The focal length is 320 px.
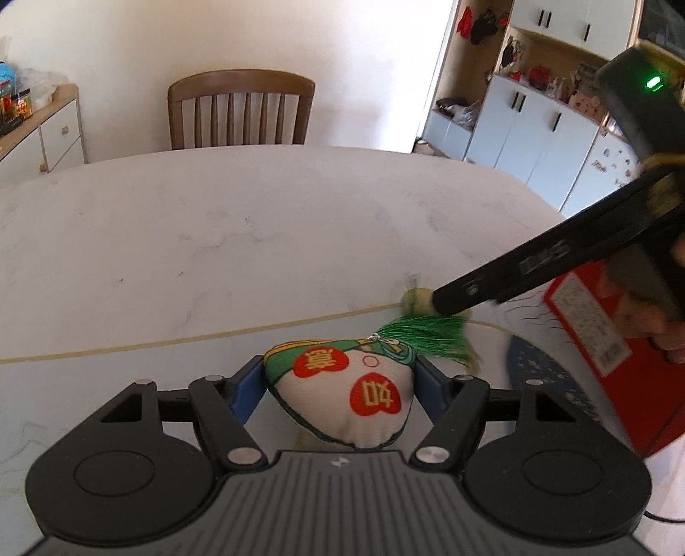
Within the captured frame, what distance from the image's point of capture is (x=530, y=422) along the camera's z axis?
6.6 cm

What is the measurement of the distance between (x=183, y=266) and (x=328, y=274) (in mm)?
112

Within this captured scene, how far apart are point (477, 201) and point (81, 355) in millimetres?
467

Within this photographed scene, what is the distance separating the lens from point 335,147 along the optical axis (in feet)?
1.42

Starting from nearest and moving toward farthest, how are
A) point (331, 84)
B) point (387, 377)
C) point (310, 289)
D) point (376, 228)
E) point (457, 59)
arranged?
1. point (387, 377)
2. point (310, 289)
3. point (376, 228)
4. point (331, 84)
5. point (457, 59)

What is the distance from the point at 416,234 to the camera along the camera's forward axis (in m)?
0.31

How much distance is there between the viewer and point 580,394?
0.657 feet

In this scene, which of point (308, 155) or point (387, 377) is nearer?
point (387, 377)

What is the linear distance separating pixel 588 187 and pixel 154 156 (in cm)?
216.3

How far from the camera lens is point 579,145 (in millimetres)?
1451

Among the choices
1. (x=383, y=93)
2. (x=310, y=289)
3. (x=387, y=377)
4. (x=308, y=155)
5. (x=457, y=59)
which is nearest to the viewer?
(x=387, y=377)

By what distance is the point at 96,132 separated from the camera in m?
0.73

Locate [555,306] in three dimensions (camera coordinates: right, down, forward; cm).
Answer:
(21.2, 2.1, 26.3)

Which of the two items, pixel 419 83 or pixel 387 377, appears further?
pixel 419 83

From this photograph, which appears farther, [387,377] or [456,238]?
[456,238]

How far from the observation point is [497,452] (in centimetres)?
5.6

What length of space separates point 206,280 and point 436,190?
0.31m

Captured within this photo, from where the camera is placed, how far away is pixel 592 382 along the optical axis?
21.1 centimetres

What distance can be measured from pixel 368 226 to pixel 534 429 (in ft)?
0.85

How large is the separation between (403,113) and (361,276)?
1.14m

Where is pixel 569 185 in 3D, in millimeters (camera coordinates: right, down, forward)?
(1489, -644, 1608)

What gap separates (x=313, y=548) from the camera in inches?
1.44

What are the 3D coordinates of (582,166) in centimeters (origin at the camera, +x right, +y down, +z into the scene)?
(152.5, -74.5, 147.9)
